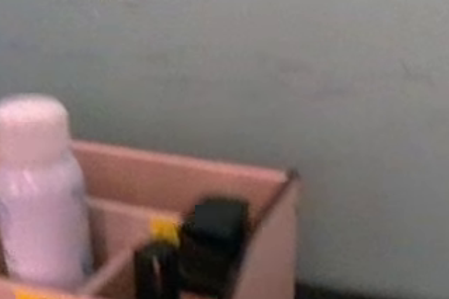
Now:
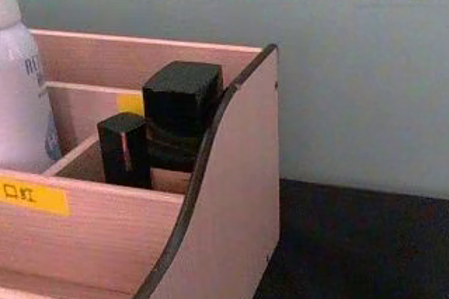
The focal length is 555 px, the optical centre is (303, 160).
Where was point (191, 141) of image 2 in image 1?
[218, 273]
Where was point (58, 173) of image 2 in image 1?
[93, 292]
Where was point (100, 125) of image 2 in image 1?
[136, 251]
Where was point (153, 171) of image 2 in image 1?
[181, 295]
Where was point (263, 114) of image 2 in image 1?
[282, 237]
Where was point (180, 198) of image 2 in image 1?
out of view
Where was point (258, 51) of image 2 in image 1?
[281, 179]
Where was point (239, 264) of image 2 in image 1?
out of view
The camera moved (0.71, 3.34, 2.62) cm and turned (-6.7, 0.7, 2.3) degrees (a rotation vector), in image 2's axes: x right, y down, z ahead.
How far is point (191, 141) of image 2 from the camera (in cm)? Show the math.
Same point in image 1: (218, 273)
Lens distortion: small
Without the rotation = (218, 273) rotated by (6.7, -0.7, -2.3) degrees = (216, 210)
Parallax in y = 210 - 141 = 69 px
Pixels from centre = 210 - 160 = 50 px
Depth = (focal length * move down - pixels from centre * move ahead) / parallax = (555 * 3.34 - 50 * 2.62) / 69 = (1853.7 - 131) / 69 = 1722.7 / 69 = 25.0 cm
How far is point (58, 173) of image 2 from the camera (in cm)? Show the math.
Same point in image 1: (93, 292)
Lens distortion: small
Without the rotation = (93, 292) rotated by (6.7, -0.7, -2.3) degrees = (94, 234)
Parallax in y = 234 - 173 = 61 px
Pixels from centre = 234 - 160 = 74 px
Depth = (focal length * move down - pixels from centre * move ahead) / parallax = (555 * 3.34 - 74 * 2.62) / 61 = (1853.7 - 193.88) / 61 = 1659.82 / 61 = 27.2 cm
